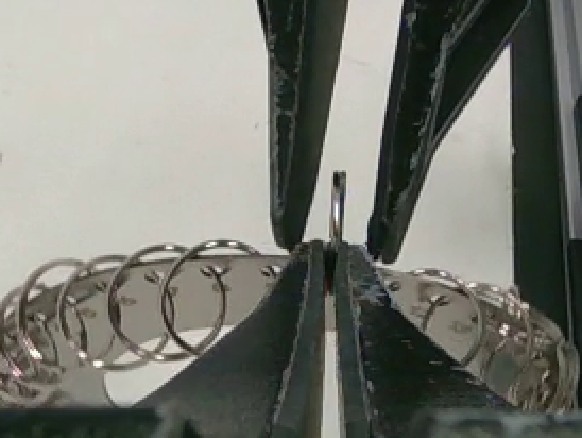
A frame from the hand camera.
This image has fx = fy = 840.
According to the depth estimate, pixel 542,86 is 62.8cm from the camera.
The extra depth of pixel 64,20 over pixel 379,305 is 55.8cm.
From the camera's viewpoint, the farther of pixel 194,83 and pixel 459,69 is pixel 194,83.
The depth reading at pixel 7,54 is 64.2cm.
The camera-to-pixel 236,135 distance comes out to 58.7cm.
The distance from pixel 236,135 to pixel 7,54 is 19.9cm.
